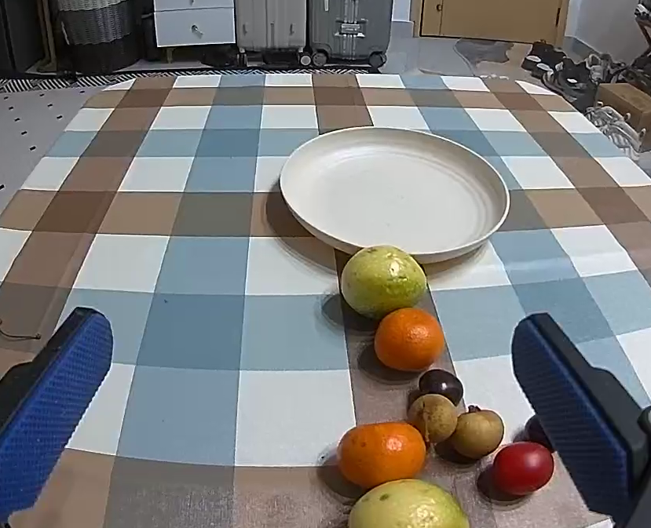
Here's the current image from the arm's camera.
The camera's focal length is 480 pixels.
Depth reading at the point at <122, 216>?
~39.4 cm.
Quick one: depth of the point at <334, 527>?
~21.7 cm.
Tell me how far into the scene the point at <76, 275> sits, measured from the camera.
~33.6 cm.
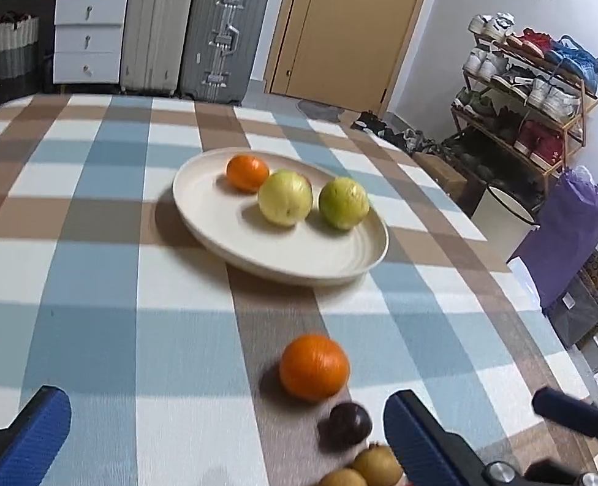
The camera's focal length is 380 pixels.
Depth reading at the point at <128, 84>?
~162.8 cm.
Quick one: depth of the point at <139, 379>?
~18.6 cm.
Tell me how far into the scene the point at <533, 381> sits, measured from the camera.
~29.8 cm.
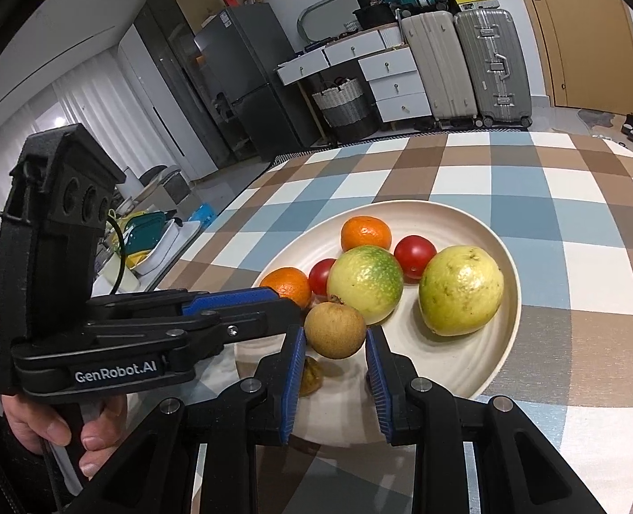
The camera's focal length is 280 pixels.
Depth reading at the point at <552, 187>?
~19.2 cm.
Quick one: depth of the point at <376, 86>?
~148.2 cm.
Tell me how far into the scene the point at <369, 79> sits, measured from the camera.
~146.9 cm.
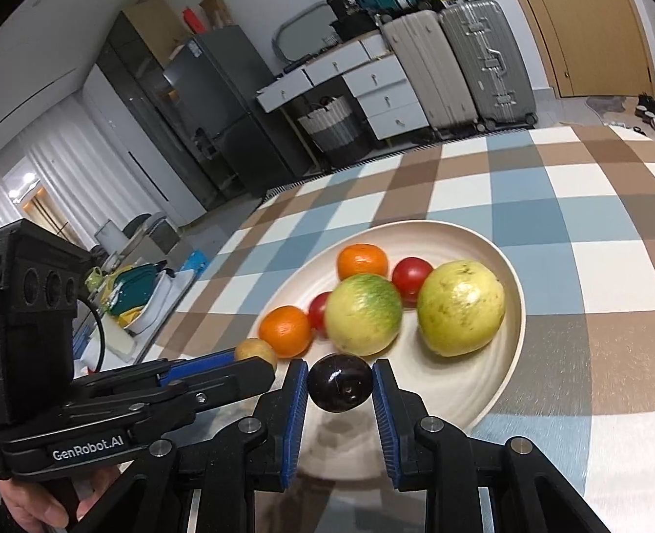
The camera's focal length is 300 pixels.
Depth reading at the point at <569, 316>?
~13.4 cm.
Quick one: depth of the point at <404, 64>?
~132.9 cm.
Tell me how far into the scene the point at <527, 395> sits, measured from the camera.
~11.9 cm.
